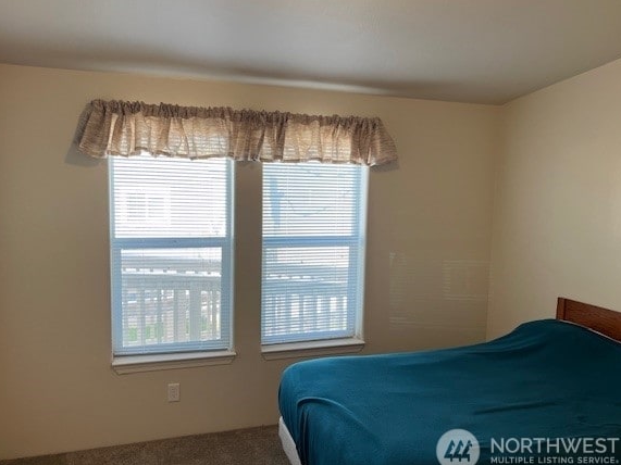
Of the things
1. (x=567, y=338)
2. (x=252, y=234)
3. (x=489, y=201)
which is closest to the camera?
(x=567, y=338)

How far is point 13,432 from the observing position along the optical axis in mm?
2602

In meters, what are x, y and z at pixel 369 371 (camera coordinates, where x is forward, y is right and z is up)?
(2.33, 0.31, -0.73)

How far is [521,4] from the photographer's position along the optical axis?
181cm

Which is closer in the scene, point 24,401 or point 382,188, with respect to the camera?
point 24,401

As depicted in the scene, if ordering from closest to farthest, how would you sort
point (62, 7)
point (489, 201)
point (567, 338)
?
point (62, 7) → point (567, 338) → point (489, 201)

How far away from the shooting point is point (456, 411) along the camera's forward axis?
189 cm

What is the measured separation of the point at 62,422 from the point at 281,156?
2150 millimetres

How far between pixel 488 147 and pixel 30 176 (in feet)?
10.4

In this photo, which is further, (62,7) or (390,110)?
(390,110)

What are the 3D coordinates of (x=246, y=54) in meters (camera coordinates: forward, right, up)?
(2.38, -0.34, 0.95)

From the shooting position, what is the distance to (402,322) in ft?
11.1

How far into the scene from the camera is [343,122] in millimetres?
3046

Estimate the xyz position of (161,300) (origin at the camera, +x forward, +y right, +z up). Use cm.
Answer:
(288, -98, -45)

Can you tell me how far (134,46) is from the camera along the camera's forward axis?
7.33ft

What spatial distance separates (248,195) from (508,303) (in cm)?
210

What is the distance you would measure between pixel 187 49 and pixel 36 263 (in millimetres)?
1529

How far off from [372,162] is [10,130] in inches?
87.6

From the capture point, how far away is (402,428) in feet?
5.64

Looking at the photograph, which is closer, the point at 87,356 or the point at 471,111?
the point at 87,356

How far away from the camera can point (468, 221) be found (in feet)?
11.4

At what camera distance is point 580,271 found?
2.74 m

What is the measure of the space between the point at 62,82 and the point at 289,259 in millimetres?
1769
